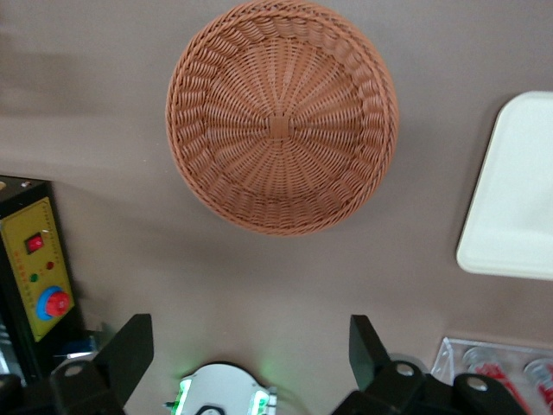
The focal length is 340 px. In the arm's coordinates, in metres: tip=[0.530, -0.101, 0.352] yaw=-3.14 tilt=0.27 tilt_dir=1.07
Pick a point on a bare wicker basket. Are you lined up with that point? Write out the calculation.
Bare wicker basket: at (282, 117)
Going straight down, the gripper lands at: (300, 154)
Offset right in the picture ≈ -0.025 m
Offset up in the picture ≈ 0.052 m
Picture right, in the arm's axes = (cos(yaw), sin(yaw)) = (cos(-3.14), sin(-3.14)) = (-1.000, -0.002)
Picture up, in the arm's axes = (-sin(yaw), cos(yaw)) = (0.002, -1.000)
Move = offset right · picture right + offset up · picture up = -0.025 · (-1.000, -0.002) + 0.052 · (0.002, -1.000) = (0.025, -0.052) m
Target = tip + move = (0.530, -0.101) + (0.025, -0.052) = (0.555, -0.153) m
Distance to move = √(0.025² + (-0.052)²) = 0.058 m
Lined up (within 0.02 m)? 0.058 ≥ 0.02, so no
